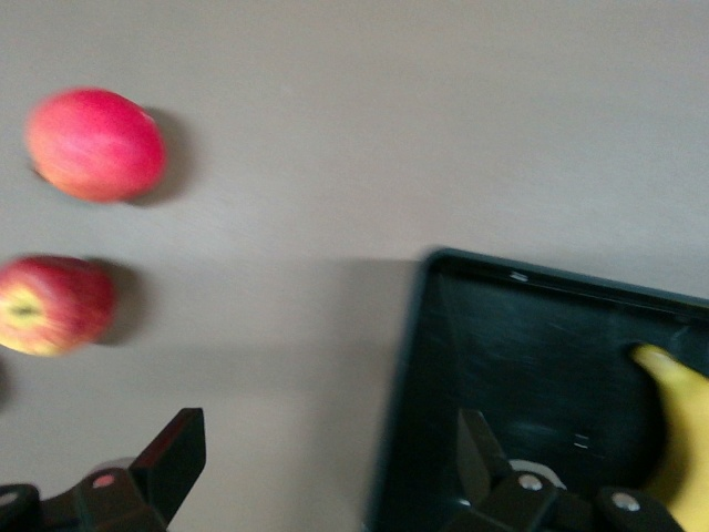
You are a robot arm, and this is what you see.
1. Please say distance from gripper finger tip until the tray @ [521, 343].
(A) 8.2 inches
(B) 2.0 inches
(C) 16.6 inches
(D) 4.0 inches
A
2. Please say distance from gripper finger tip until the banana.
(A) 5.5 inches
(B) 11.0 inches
B
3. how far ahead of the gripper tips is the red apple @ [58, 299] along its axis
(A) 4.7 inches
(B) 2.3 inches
A
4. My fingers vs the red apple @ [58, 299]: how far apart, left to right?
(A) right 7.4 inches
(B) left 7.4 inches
B
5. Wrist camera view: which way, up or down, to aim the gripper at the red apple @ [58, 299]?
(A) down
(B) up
B
